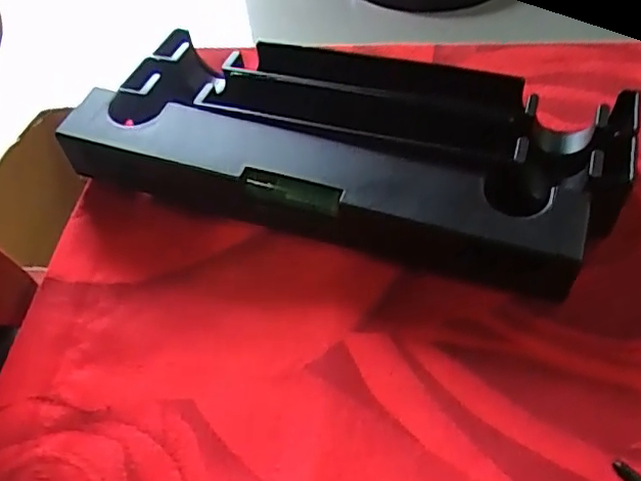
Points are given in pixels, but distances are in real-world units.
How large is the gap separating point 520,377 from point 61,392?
14.4cm

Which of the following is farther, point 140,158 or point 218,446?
point 140,158

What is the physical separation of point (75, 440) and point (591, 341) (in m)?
0.16

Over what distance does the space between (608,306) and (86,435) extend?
0.563 ft

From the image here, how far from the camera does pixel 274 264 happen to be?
0.717 feet

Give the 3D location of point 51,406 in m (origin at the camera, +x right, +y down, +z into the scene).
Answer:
(-0.084, 0.052, 0.189)

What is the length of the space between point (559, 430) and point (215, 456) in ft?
0.33

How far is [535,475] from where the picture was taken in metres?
0.16

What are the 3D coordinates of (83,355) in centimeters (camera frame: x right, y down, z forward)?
(-7.8, 3.8, 19.9)

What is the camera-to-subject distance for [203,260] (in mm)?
225

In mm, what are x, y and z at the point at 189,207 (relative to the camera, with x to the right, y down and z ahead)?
(-50, -13, 230)

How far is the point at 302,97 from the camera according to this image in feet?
0.80

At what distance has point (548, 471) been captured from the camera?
164 millimetres

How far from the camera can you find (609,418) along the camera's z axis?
0.17 metres

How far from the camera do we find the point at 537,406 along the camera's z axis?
0.18 metres

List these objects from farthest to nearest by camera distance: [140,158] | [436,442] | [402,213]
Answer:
1. [140,158]
2. [402,213]
3. [436,442]

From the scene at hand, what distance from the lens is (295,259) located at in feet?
0.72

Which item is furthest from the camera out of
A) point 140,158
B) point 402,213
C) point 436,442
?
point 140,158

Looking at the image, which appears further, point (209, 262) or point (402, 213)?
point (209, 262)

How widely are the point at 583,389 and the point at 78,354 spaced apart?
0.531ft

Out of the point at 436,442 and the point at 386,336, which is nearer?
the point at 436,442

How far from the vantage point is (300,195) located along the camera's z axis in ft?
0.70

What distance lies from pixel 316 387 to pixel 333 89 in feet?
0.38
